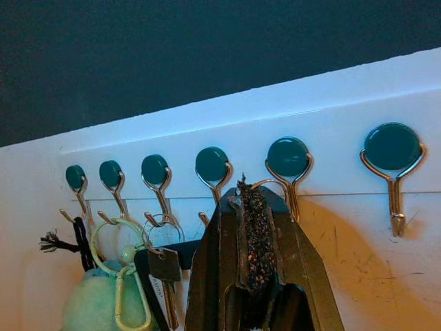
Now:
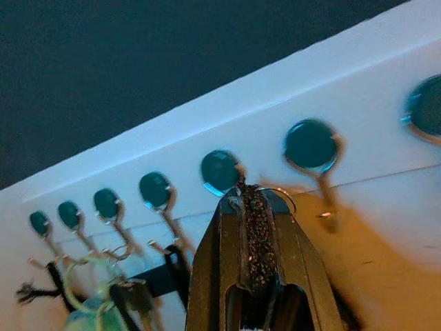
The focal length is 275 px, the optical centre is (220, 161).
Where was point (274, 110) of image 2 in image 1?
[359, 108]
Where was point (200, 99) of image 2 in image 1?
[281, 84]
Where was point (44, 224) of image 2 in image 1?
[80, 179]
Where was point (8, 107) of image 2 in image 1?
[71, 59]
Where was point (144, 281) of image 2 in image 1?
[176, 252]
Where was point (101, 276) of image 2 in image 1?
[127, 240]
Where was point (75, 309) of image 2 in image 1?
[94, 267]
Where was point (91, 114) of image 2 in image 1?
[159, 80]
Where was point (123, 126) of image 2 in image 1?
[191, 97]
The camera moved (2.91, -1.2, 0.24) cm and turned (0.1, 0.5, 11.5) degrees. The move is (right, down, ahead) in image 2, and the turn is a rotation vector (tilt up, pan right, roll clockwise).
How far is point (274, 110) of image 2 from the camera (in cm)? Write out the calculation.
Same point in image 1: (359, 108)
Lens distortion: small
With the camera's turn undone = (359, 108) rotated by (-0.1, -0.5, -11.5) degrees = (343, 82)
Disparity in x = 343 − 274 = 69 px
Pixels from centre = 343 − 220 = 123 px
Depth = (focal length × move right − pixels from centre × move ahead) / disparity = (275 × 2.91 − 123 × 0.24) / 69 = (800.25 − 29.52) / 69 = 770.73 / 69 = 11.2 cm
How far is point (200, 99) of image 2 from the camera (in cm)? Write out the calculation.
Same point in image 1: (281, 84)
Lens distortion: small
With the camera's turn undone = (281, 84) rotated by (-0.1, -0.5, -11.5) degrees = (262, 74)
Disparity in x = 262 − 200 = 62 px
Pixels from centre = 262 − 220 = 42 px
Depth = (focal length × move right − pixels from centre × move ahead) / disparity = (275 × 2.91 − 42 × 0.24) / 62 = (800.25 − 10.08) / 62 = 790.17 / 62 = 12.7 cm
